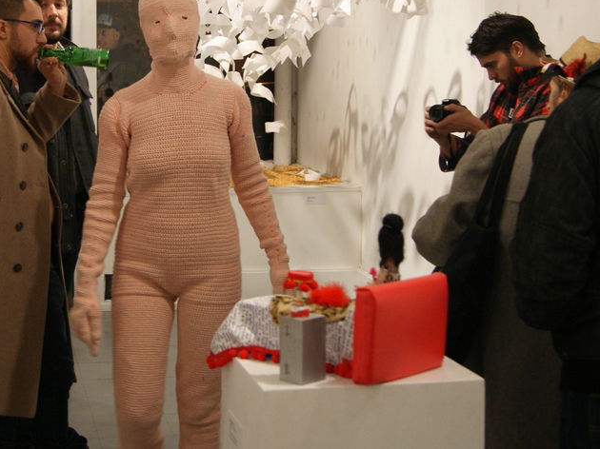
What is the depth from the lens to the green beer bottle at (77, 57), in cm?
336.0
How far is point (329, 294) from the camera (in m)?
2.33
